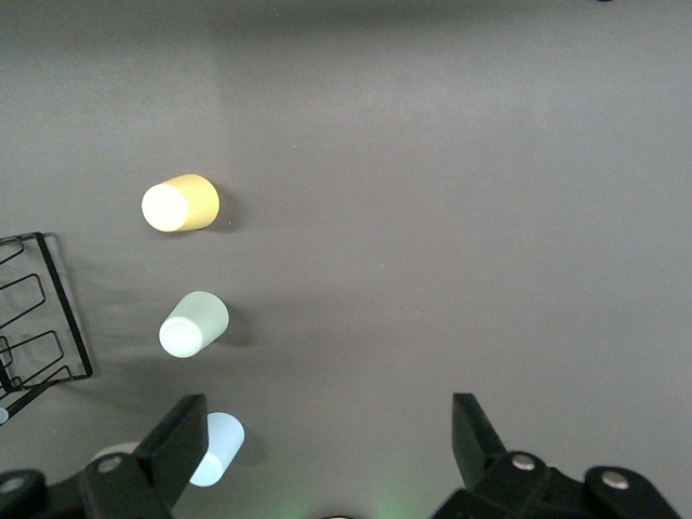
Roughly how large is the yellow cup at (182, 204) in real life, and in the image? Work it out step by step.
Real size ≈ 10.0 cm
Edge pixels: (145, 217), (216, 193)
Size in the image = sqrt((216 - 145)^2 + (217 - 193)^2) = 75 px
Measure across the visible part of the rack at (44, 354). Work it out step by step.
Real size ≈ 23.7 cm
Edge pixels: (46, 235), (46, 389)
Size in the image = 389 - 235 = 154 px
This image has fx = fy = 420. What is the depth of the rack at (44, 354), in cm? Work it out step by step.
Depth = focal length * real size / size in the image = 420 * 23.7 / 154 = 64.6 cm
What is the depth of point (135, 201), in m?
0.581
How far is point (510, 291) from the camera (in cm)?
60.6
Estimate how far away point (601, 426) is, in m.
0.657
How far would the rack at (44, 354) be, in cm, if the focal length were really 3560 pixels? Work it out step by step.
Depth = focal length * real size / size in the image = 3560 * 23.7 / 154 = 547.9 cm
